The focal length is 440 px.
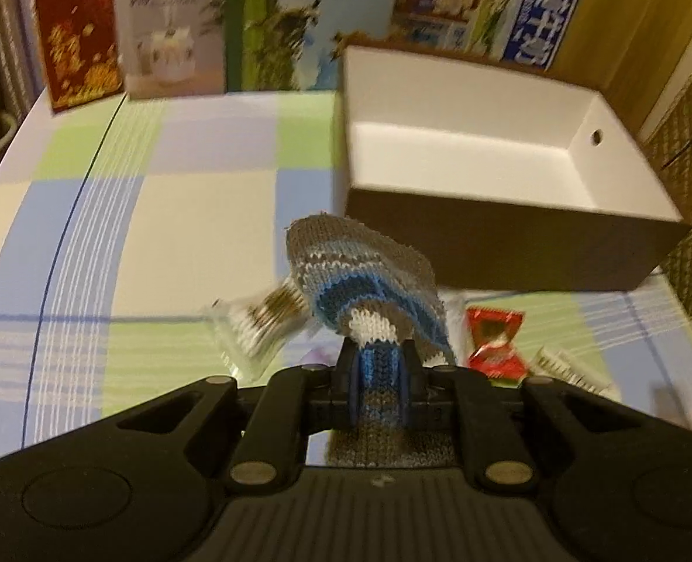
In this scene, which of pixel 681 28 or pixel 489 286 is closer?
pixel 489 286

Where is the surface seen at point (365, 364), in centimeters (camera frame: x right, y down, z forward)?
(0.5, 2.3, 11.9)

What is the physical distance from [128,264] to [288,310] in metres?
0.158

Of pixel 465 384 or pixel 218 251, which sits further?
pixel 218 251

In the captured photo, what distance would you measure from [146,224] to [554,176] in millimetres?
485

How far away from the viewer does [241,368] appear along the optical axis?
32.4 cm

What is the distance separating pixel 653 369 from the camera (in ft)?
1.163

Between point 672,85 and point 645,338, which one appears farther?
point 672,85

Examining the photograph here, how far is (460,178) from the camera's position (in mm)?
479

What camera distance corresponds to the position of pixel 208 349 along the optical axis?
32.9cm

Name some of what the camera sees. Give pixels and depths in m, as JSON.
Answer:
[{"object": "knitted sock", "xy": [367, 281], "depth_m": 0.137}, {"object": "box", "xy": [510, 228], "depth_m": 0.320}, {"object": "swab bag", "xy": [258, 322], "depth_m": 0.332}, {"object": "table", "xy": [100, 234], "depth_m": 0.374}]

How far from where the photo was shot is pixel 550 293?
1.312ft

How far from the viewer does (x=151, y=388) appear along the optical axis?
30.3 centimetres

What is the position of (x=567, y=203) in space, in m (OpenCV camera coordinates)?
(0.272, -0.092, 0.481)

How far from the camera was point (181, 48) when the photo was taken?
461 mm

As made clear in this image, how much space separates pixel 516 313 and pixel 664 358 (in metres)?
0.191

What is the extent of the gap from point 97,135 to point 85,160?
0.047 meters

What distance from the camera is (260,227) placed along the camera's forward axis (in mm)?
405
